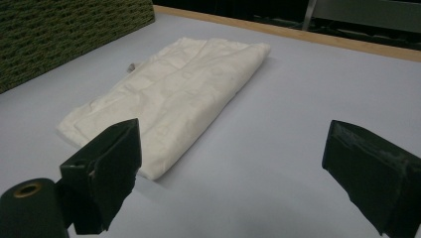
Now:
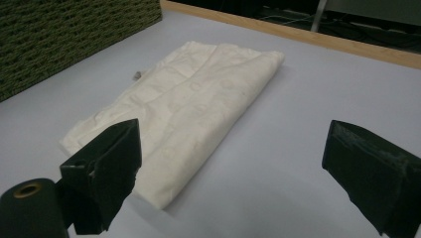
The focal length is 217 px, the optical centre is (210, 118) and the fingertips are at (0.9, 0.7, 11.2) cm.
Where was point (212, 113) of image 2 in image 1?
[202, 95]
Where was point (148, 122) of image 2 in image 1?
[142, 106]
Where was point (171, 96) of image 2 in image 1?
[164, 84]
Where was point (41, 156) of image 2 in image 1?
[38, 140]
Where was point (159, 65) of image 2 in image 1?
[152, 59]
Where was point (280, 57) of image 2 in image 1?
[267, 47]
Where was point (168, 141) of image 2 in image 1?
[161, 121]
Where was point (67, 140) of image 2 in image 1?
[63, 125]
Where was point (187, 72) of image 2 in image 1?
[178, 64]
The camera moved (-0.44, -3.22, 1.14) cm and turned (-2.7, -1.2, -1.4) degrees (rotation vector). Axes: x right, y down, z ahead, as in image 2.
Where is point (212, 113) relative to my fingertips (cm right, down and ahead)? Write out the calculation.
Match in image 1: (202, 95)
Lens distortion: small
With the camera's turn undone = (202, 95) rotated by (2.7, 1.2, 1.4) degrees = (207, 84)
Disparity in y = 84 - 113 = -29 px
Pixels from centre = 84 - 118 = -34 px
Depth = (focal length · move down - pixels from centre · move ahead) / disparity = (217 · (-3.22) - (-34) · 1.14) / (-29) = (-698.74 - (-38.76)) / (-29) = -659.98 / (-29) = 22.8 cm
Right of the camera = (x - centre x) · depth / focal length = (212 - 210) · 22.8 / 217 = 0.2 cm
Down from the camera = (y - centre y) · depth / focal length = (113 - 118) · 22.8 / 217 = -0.5 cm
Offset = (right, down, depth) - fingertips = (0.2, -0.5, 22.8) - (0.9, 0.7, 11.2) = (-0.7, -1.2, 11.6) cm
Would the fingertips close on that exact spot? no
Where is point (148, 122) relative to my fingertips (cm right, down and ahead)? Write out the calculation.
Match in image 1: (142, 106)
Lens distortion: small
With the camera's turn undone = (142, 106) rotated by (2.7, 1.2, 1.4) degrees = (147, 94)
Disparity in y = 94 - 122 = -28 px
Pixels from centre = 94 - 118 = -24 px
Depth = (focal length · move down - pixels from centre · move ahead) / disparity = (217 · (-3.22) - (-24) · 1.14) / (-28) = (-698.74 - (-27.36)) / (-28) = -671.38 / (-28) = 24.0 cm
Right of the camera = (x - centre x) · depth / focal length = (148 - 210) · 24.0 / 217 = -6.9 cm
Down from the camera = (y - centre y) · depth / focal length = (122 - 118) · 24.0 / 217 = 0.4 cm
Offset = (right, down, depth) - fingertips = (-6.9, 0.4, 24.0) - (0.9, 0.7, 11.2) = (-7.8, -0.3, 12.8) cm
Would the fingertips close on that exact spot? no
